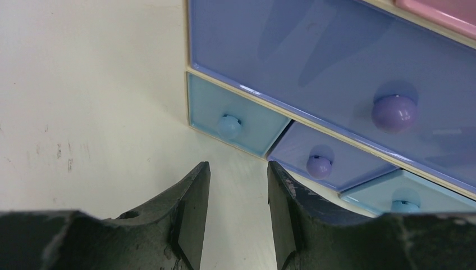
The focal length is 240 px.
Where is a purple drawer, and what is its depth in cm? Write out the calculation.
Pixel: (310, 152)
Edge pixels: (280, 140), (370, 180)
Size in the image = sqrt((370 - 280)^2 + (180 - 140)^2) = 98 px
True size: about 7.2 cm
Depth = focal length * true size / size in the image = 240 * 7.2 / 98 = 17.6 cm
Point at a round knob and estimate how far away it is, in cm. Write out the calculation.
Pixel: (394, 111)
Edge pixels: (394, 95), (394, 133)
Size in the image = 133 - 95 = 38 px
True size: about 1.8 cm
Depth = focal length * true size / size in the image = 240 * 1.8 / 38 = 11.4 cm
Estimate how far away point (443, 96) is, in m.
0.103
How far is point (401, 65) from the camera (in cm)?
9.7
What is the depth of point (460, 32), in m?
0.079
